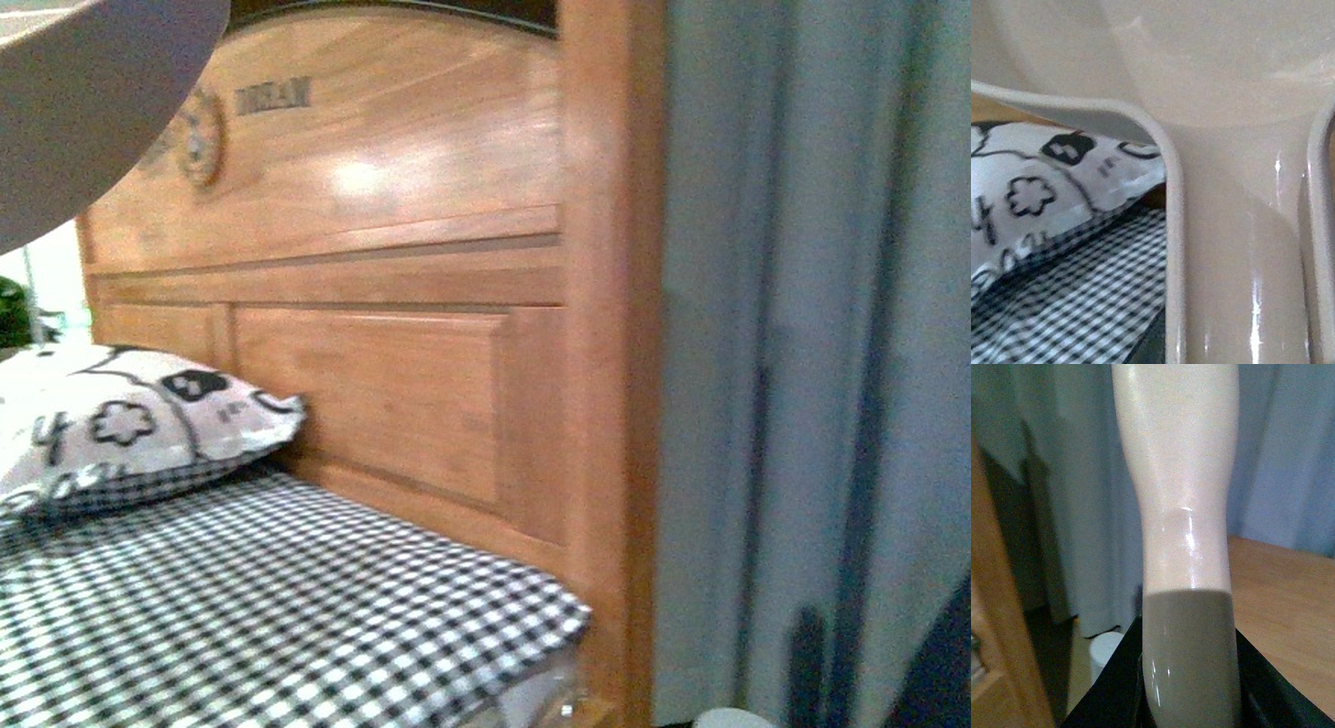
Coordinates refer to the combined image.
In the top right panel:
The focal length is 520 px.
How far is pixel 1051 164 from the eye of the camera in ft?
2.60

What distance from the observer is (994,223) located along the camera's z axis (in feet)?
2.28

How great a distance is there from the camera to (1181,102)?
17.5 cm

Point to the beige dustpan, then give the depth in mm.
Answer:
(1226, 16), 180 mm

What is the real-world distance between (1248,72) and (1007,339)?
21.16 inches

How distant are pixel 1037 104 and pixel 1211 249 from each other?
0.163ft

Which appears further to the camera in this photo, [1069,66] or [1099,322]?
[1099,322]

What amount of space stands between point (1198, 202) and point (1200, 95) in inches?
3.16

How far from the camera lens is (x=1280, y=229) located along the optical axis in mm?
96

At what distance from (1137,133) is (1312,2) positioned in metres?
0.09

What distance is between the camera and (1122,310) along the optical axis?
1.997 feet

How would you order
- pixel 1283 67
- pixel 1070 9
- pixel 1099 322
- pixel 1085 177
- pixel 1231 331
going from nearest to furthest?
pixel 1231 331 → pixel 1283 67 → pixel 1070 9 → pixel 1099 322 → pixel 1085 177

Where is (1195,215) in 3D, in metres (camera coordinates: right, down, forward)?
(0.008, 0.007, 0.099)

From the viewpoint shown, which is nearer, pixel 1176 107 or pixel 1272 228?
pixel 1272 228

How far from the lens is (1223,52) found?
17.8cm

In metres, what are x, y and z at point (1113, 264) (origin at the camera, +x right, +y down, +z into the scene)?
(-0.055, 0.117, 0.732)

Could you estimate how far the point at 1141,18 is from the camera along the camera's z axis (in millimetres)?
195

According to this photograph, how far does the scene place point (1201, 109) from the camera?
17.0 cm
